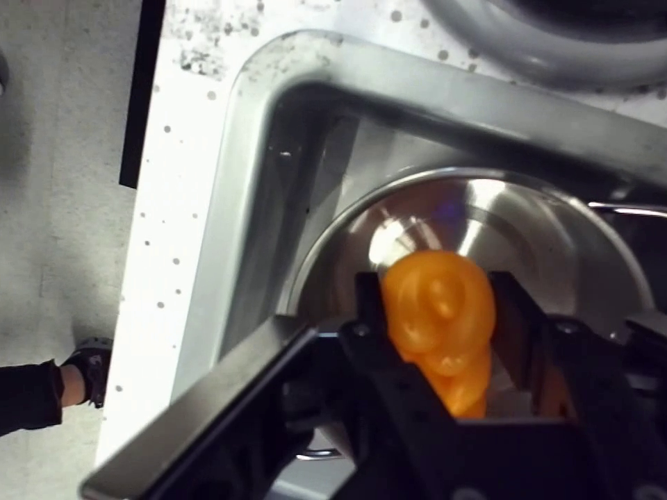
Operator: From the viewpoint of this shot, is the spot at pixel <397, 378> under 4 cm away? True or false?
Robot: false
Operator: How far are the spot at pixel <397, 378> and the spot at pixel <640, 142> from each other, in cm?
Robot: 10.4 cm
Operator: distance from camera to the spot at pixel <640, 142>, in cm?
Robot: 14.3 cm
